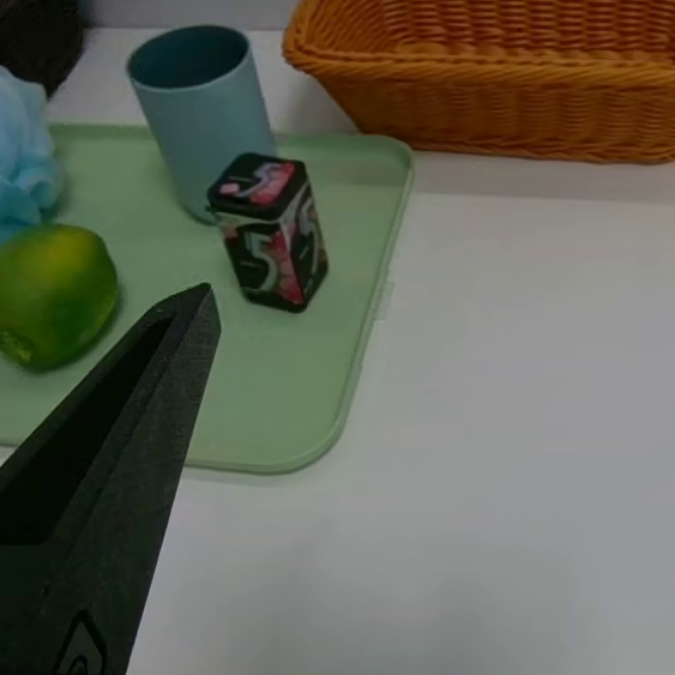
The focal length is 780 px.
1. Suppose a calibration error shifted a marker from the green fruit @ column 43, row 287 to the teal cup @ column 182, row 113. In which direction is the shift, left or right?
right
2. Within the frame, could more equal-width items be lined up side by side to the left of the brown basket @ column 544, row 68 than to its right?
yes
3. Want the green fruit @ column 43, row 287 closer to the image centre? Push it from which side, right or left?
left
